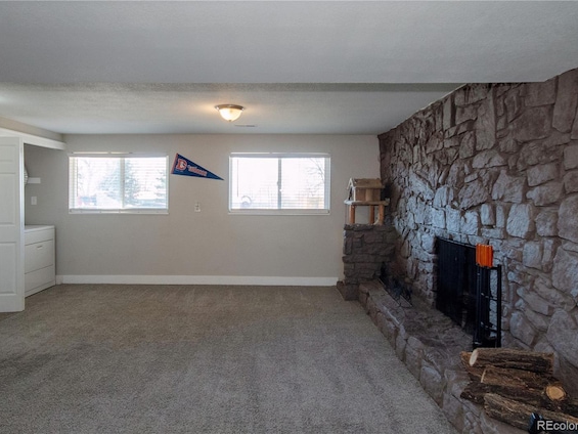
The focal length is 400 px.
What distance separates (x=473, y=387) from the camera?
7.26ft

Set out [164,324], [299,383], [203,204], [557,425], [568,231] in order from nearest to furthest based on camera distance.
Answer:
[557,425] < [568,231] < [299,383] < [164,324] < [203,204]

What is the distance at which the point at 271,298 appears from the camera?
17.2 feet

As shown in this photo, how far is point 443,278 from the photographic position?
3.85 metres

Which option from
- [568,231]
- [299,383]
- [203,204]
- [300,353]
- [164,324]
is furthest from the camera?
[203,204]

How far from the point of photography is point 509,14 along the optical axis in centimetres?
168

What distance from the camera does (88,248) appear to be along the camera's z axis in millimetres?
5964

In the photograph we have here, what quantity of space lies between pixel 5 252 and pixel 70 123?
1739 millimetres

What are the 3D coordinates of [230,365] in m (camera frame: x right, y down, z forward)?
(-0.46, 1.17, 3.14)

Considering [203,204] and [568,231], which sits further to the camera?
[203,204]

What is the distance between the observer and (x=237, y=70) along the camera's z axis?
7.73 ft

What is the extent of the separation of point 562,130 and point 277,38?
1655 mm

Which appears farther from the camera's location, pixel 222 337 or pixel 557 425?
pixel 222 337

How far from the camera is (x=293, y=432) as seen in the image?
89.5 inches

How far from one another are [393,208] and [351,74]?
327cm

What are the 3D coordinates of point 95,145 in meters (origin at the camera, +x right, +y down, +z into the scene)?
(-2.91, -1.07, 5.95)

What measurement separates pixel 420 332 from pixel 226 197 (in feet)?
11.9

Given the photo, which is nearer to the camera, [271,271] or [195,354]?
[195,354]

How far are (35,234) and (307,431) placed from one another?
4.79 metres

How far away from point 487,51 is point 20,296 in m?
5.07

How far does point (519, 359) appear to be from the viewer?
2229 millimetres

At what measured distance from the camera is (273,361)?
3236 mm

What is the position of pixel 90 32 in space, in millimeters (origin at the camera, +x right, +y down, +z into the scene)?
(-920, -855, 1834)
